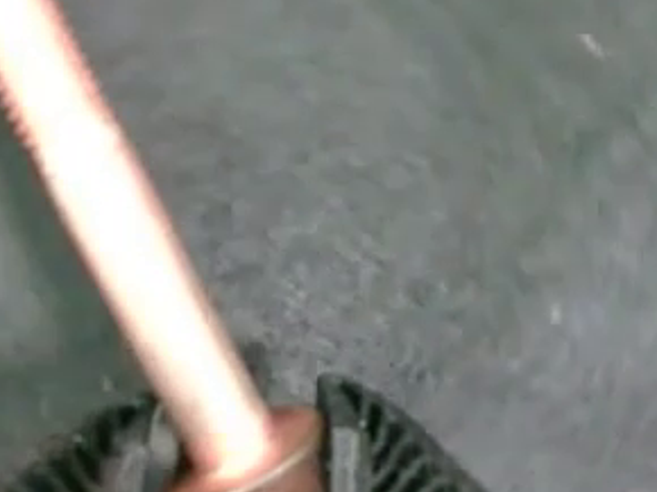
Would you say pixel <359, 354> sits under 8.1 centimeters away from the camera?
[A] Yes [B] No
[B] No
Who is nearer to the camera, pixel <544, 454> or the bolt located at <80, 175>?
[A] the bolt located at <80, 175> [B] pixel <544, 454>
[A] the bolt located at <80, 175>
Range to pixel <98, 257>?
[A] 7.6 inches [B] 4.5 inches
[B] 4.5 inches
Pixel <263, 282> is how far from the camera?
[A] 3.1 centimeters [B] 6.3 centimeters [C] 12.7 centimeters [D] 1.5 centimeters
[C] 12.7 centimeters
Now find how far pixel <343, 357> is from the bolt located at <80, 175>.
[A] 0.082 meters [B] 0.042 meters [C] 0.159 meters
[B] 0.042 meters
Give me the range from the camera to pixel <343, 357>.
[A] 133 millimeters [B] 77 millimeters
[A] 133 millimeters
